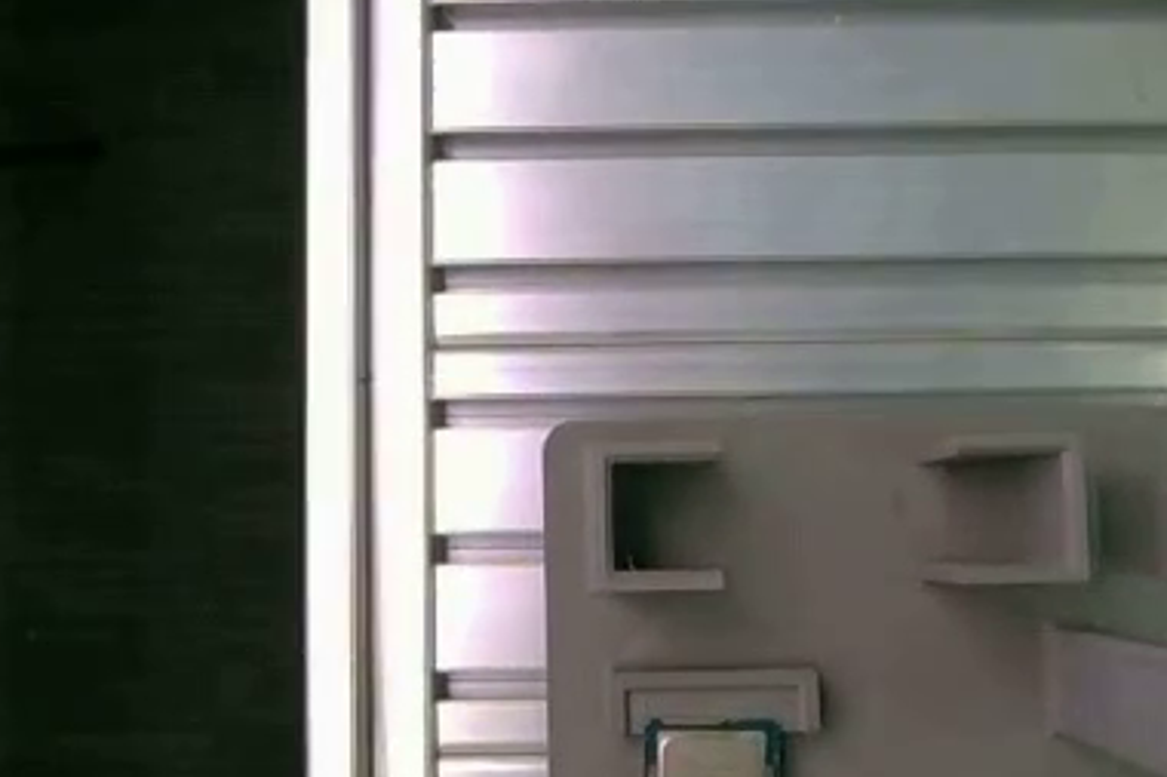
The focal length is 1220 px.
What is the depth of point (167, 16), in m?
1.23
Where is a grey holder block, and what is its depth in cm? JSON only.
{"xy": [784, 698], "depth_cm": 33.8}
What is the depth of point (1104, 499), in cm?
35.0
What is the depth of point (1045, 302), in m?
0.36
